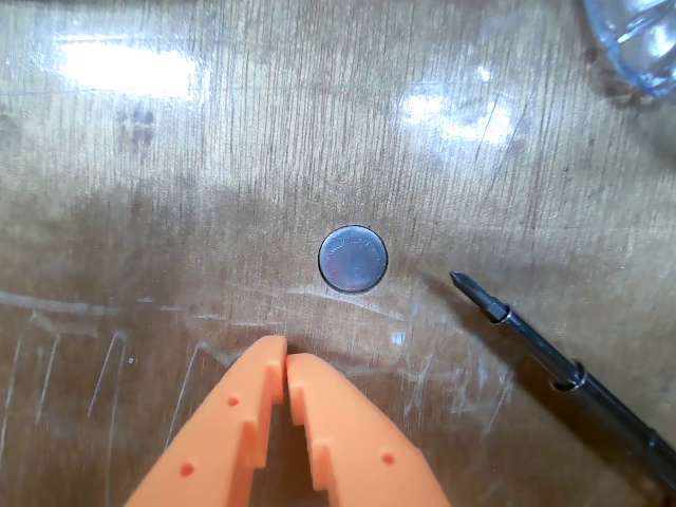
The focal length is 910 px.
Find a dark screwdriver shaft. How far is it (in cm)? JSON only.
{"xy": [549, 359], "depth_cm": 15.6}
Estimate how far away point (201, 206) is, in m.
0.157
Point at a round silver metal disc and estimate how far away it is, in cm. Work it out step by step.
Position in the image: (353, 259)
Opposite edges: (318, 259), (388, 259)
Span in pixels = 388 - 318 = 70 px
Real span: about 1.2 cm
Depth = focal length * real span / span in pixels = 910 * 1.2 / 70 = 15.6 cm
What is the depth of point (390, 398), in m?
0.162
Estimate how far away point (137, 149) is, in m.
0.156
